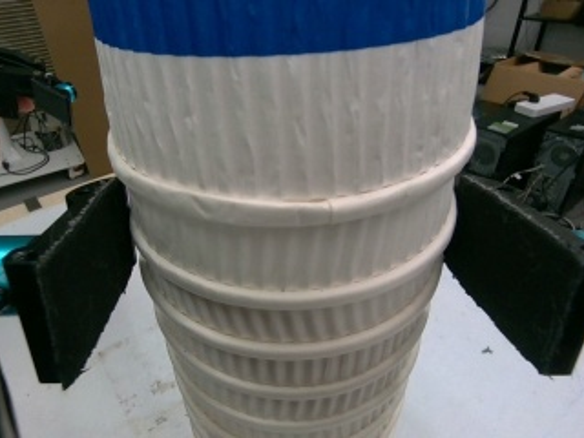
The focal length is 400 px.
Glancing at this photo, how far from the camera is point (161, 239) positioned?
2.59 inches

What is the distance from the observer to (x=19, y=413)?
0.318 m

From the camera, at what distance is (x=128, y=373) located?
0.350m

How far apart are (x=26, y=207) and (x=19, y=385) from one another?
0.366m

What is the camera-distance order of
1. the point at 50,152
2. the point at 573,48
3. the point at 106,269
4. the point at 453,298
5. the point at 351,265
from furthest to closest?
the point at 573,48, the point at 50,152, the point at 453,298, the point at 106,269, the point at 351,265

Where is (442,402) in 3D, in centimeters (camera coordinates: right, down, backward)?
(12.2, 14.9, -33.3)

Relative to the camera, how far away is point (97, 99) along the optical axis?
6.030 feet

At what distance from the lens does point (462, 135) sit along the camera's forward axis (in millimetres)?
65

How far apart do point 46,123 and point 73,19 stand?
2.215ft

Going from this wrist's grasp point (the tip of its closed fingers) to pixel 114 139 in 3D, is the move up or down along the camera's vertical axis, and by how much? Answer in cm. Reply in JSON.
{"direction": "up", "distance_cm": 2.0}

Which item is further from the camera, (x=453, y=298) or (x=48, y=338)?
(x=453, y=298)

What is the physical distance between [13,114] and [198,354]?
31.9 cm

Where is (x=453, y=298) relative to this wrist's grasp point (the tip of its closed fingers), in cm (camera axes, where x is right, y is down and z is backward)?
(16.7, 7.6, -31.3)

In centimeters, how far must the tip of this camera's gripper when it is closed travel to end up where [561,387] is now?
34.7

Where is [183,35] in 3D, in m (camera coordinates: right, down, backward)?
(-0.013, -0.022, -0.047)

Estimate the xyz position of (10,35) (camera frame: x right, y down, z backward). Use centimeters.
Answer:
(-142.1, -92.8, -186.7)

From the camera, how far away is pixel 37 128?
6.585ft

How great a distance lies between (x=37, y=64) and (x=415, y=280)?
33.3 centimetres

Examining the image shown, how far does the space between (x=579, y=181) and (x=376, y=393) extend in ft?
6.203

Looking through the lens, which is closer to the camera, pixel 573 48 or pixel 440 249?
pixel 440 249

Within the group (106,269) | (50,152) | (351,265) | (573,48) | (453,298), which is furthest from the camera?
(573,48)

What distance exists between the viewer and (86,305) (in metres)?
0.076

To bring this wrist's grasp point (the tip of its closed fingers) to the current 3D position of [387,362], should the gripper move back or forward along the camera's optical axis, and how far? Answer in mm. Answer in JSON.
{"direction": "back", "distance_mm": 30}

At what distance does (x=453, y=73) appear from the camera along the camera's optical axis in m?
0.056

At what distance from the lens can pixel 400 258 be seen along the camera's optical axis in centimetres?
6.7

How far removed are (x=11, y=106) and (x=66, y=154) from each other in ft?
6.533

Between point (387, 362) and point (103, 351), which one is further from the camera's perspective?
point (103, 351)
